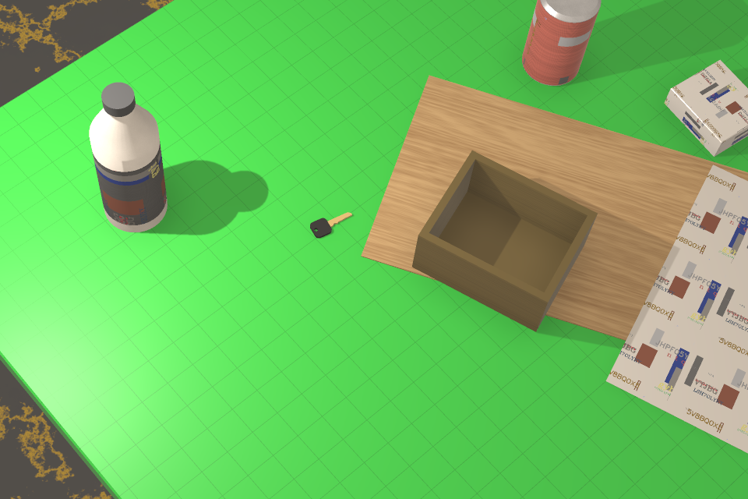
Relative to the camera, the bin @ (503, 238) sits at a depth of 1.4 metres.
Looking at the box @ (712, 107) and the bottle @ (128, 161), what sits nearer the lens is the bottle.
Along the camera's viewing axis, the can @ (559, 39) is 1.5 metres out.
